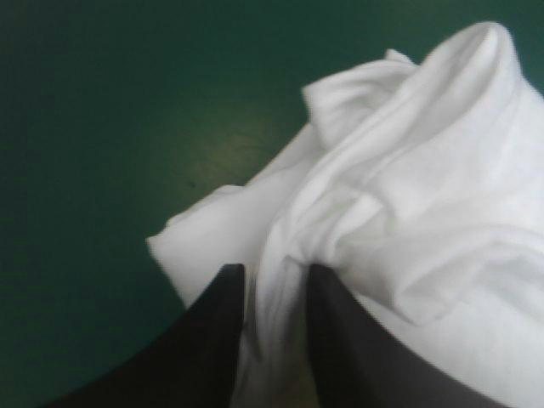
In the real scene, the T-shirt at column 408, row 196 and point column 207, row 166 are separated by 8 cm, point to point.
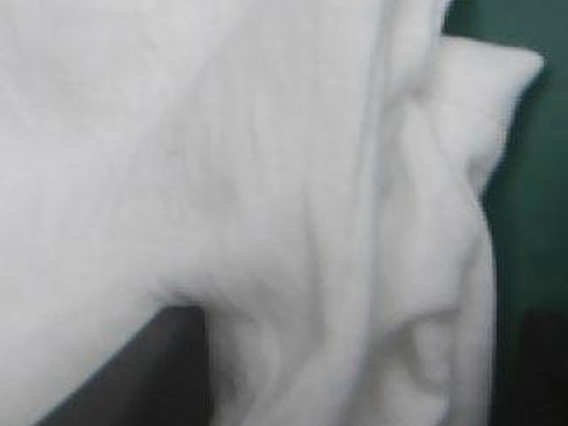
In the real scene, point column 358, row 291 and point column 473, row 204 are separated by 2 cm, point to point.
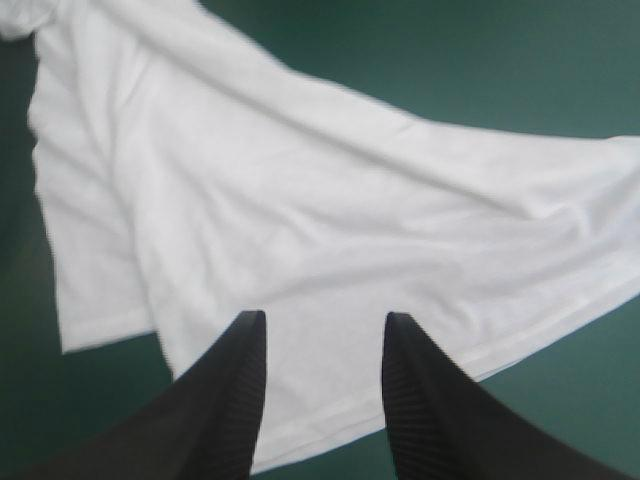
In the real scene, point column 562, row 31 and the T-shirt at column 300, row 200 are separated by 25 cm, point to point.
